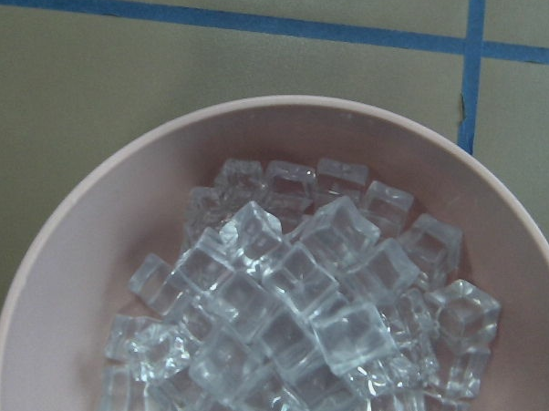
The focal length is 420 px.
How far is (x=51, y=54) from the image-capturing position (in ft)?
0.789

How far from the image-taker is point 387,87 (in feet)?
0.800

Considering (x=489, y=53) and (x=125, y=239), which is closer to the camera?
(x=125, y=239)

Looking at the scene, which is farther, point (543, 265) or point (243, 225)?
point (243, 225)

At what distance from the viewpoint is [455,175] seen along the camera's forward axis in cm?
15.6

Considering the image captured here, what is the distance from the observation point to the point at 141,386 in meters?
0.183

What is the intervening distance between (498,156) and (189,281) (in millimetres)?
188

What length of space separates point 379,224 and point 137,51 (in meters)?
0.167

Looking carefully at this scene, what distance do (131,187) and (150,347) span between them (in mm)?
70

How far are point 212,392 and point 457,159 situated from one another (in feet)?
0.438

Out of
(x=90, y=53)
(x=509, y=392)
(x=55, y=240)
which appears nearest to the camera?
(x=55, y=240)

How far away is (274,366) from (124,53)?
0.618ft

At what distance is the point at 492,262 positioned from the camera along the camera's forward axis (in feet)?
0.560

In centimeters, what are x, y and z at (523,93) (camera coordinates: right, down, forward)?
(14.6, -6.6, 24.6)

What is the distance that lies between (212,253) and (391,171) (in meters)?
0.085

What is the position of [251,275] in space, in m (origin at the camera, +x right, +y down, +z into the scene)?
(-0.010, 0.030, 0.181)

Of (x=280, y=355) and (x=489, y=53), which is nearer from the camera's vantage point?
(x=280, y=355)

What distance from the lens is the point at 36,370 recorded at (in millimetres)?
155

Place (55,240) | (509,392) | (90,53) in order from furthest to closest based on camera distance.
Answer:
(90,53)
(509,392)
(55,240)

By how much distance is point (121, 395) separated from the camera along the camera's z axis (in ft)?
0.607

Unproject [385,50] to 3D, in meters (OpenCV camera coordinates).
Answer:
(0.065, -0.090, 0.245)

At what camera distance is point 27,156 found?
23.8 centimetres

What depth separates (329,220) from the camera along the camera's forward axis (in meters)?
0.184
